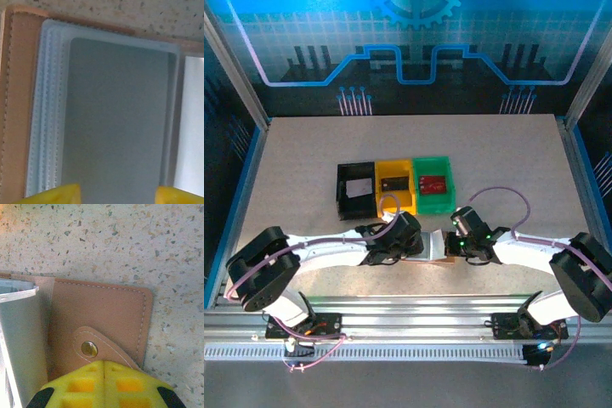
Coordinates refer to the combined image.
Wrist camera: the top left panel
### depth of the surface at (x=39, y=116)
approximately 11.3 centimeters

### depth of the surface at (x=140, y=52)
approximately 13.0 centimeters

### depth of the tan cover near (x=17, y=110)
approximately 11.0 centimeters

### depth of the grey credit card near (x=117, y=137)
approximately 12.6 centimeters

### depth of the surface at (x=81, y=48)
approximately 11.7 centimeters

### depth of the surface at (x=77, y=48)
approximately 11.6 centimeters

